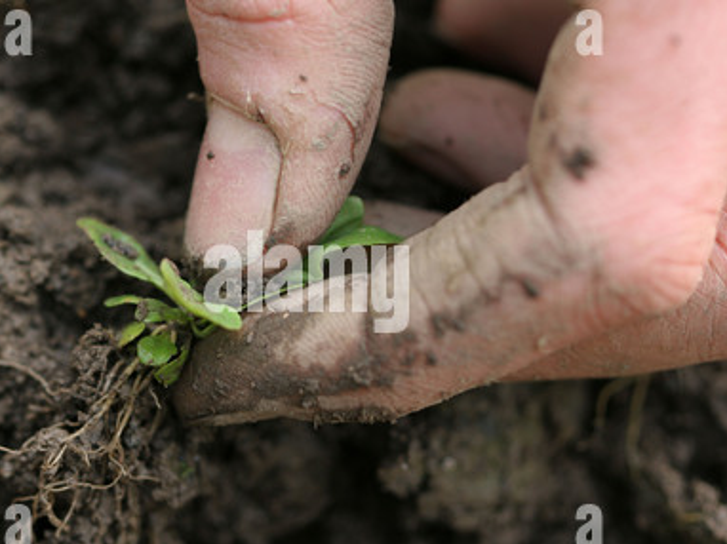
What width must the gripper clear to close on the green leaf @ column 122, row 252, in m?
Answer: 0.004 m
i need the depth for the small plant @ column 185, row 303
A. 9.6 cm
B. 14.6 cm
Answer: B
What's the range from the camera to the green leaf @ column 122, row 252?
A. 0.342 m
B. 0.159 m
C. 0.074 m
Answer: B
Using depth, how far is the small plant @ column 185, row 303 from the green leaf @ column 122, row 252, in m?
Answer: 0.018 m
